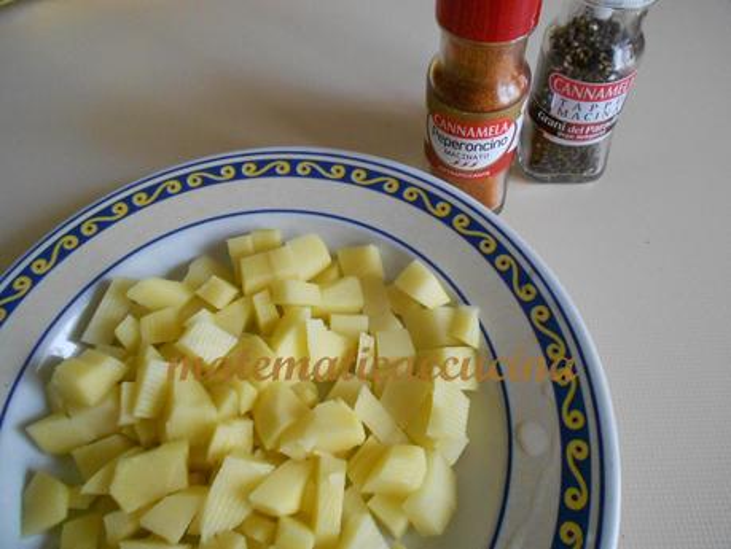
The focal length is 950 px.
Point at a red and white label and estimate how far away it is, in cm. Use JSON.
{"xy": [582, 109], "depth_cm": 39.0}
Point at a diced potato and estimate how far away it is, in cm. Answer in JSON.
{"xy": [328, 500], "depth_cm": 33.8}
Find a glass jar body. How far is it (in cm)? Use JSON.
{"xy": [476, 113], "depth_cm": 37.7}
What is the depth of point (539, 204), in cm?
43.5
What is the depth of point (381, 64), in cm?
49.3
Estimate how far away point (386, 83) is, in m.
0.484
